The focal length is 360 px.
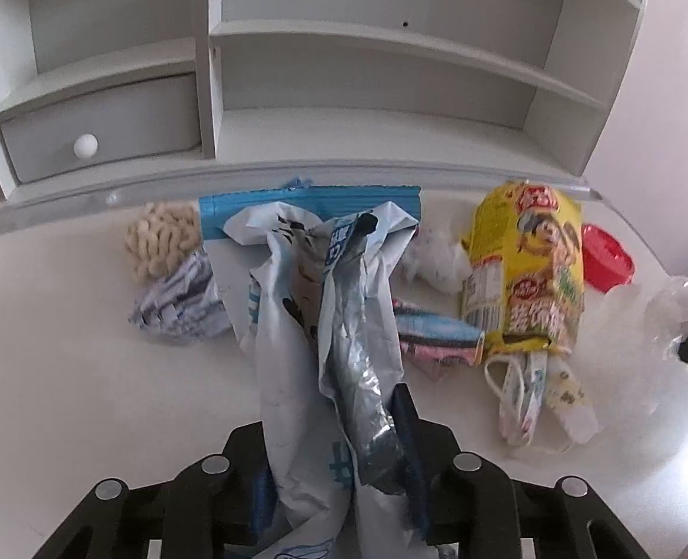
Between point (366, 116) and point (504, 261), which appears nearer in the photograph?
point (504, 261)

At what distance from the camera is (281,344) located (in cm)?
8.0

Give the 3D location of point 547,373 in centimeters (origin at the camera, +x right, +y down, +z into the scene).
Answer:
(11.5, 5.1, 17.6)

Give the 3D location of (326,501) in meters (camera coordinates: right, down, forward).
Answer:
(-0.004, 0.053, 0.075)

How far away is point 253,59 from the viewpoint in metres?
0.383

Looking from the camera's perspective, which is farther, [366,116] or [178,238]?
[366,116]

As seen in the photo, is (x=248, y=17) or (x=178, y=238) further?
(x=248, y=17)

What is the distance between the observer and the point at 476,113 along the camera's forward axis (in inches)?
19.69

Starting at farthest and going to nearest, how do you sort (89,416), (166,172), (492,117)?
(492,117)
(166,172)
(89,416)

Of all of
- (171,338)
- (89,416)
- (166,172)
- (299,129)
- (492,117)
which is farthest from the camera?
(492,117)

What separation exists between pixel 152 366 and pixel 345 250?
0.479ft

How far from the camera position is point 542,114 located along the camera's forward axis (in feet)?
1.581

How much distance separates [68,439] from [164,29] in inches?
17.02

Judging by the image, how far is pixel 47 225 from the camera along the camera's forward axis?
9.68 inches

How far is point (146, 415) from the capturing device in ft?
0.511

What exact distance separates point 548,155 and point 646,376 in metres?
0.384

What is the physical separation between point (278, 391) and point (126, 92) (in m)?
0.331

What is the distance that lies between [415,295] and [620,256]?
0.234 metres

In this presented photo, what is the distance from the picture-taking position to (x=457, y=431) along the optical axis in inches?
6.77

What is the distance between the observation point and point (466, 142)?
17.20 inches

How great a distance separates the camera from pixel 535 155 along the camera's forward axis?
1.511 feet

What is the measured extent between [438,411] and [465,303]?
0.243ft

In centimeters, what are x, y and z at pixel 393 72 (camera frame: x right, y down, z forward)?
(6.7, -28.4, 43.3)
